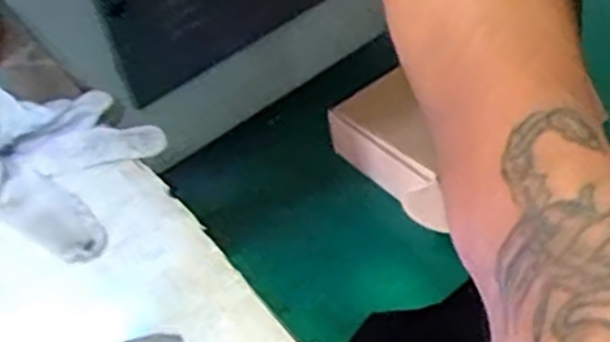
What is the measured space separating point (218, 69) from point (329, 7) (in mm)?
239

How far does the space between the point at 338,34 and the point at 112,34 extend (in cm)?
45.1

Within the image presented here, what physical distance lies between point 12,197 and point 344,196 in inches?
39.09

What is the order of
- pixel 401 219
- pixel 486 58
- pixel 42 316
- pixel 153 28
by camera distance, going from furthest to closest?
pixel 401 219 → pixel 153 28 → pixel 42 316 → pixel 486 58

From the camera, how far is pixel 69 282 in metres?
0.418

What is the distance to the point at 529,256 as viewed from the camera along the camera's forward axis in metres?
0.232

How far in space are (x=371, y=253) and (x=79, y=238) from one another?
915 mm

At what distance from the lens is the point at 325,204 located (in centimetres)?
140.5

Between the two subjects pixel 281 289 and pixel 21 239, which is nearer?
pixel 21 239

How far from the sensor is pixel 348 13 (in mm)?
1480

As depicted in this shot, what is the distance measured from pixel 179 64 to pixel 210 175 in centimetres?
20.8

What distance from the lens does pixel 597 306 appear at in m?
0.202

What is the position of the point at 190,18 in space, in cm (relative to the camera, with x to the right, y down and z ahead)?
(-17.1, -22.7, 125.6)

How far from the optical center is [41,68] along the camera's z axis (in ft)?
1.798

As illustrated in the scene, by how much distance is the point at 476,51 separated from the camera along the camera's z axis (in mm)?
277

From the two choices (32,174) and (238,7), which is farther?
(238,7)

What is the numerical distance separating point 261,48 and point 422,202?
1.203 ft

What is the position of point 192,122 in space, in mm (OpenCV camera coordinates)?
(-182, -80, 1374)

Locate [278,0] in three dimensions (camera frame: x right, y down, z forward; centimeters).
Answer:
(-4.2, -27.6, 135.4)

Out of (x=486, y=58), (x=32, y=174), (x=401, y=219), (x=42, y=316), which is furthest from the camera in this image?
(x=401, y=219)

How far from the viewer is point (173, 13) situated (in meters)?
1.230

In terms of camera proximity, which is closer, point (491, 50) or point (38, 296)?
point (491, 50)

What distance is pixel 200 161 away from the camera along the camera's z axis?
4.622 ft
